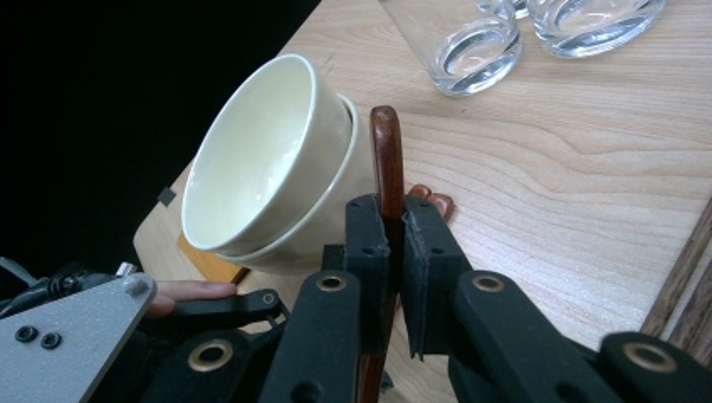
For the point at (554, 205) versus the point at (481, 180), the deeper object is the point at (481, 180).
In this image, the depth of the point at (319, 168) is roughly 170mm.
Measured from the camera, the point at (125, 81) is 706mm away.
Relative to the camera, the point at (455, 153) sits at a depth of 230mm.
From where the picture was taken, the point at (345, 360) is about 52mm away.
A straight line from the point at (125, 81) to the point at (76, 360) would be 757mm long.
The distance separating the point at (481, 180) and the point at (345, 360) is roughly 176mm.
